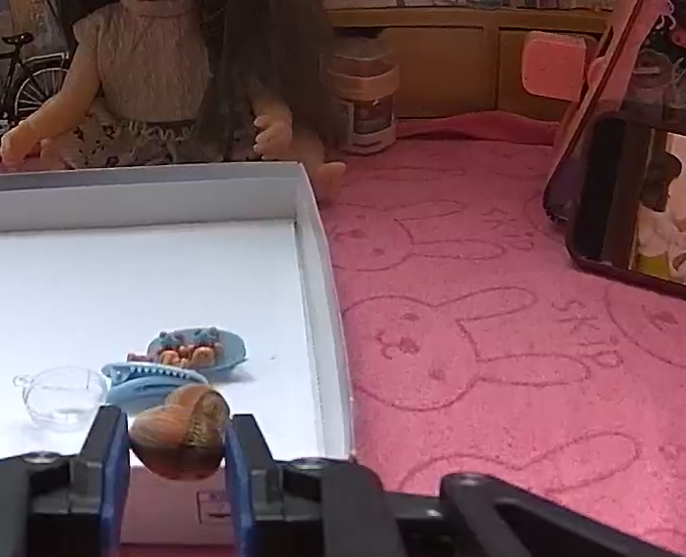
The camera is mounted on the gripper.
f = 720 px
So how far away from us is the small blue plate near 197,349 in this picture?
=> 10.8 in
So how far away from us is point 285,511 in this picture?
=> 3.7 in
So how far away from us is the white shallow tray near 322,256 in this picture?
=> 11.7 in
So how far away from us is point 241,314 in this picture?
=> 12.5 in
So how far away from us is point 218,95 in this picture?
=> 17.0 in
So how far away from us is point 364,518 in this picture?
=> 3.3 in
